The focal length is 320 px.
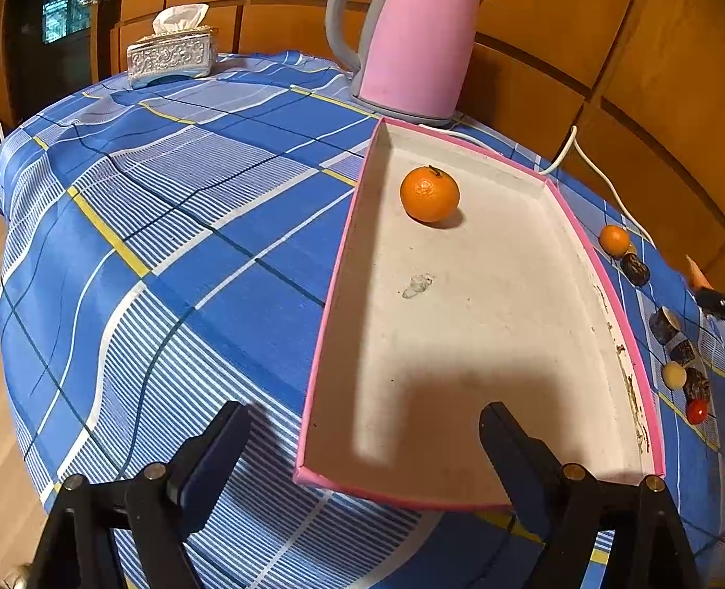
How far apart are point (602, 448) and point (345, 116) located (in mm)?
394

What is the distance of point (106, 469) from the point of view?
0.346 feet

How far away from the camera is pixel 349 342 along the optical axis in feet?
0.461

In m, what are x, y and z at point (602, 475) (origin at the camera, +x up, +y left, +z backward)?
(-0.097, -0.134, -0.118)

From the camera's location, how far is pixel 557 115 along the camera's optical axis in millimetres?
399

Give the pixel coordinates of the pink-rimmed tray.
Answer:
(470,316)

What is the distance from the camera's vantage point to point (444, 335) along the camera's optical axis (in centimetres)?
15.6

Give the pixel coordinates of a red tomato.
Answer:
[698, 411]

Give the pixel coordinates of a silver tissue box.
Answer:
(171, 56)

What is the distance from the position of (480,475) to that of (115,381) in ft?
0.579

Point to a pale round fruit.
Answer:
[674,375]

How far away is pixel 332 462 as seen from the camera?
104mm

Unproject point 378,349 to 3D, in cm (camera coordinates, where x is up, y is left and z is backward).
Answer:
(-2.5, -0.7, -14.3)

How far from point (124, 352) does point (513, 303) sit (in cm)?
22.1

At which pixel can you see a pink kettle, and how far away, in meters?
[413,40], 0.282 meters

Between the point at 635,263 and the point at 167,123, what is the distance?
0.569 meters

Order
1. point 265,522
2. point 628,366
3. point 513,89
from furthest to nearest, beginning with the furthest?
1. point 513,89
2. point 628,366
3. point 265,522

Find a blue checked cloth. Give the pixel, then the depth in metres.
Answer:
(184, 243), 0.162 metres

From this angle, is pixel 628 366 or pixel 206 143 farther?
pixel 206 143

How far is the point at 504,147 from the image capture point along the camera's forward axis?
0.401 metres

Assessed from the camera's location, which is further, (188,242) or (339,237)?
(339,237)

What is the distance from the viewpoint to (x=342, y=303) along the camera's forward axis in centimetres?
14.7

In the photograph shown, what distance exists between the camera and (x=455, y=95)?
1.159ft
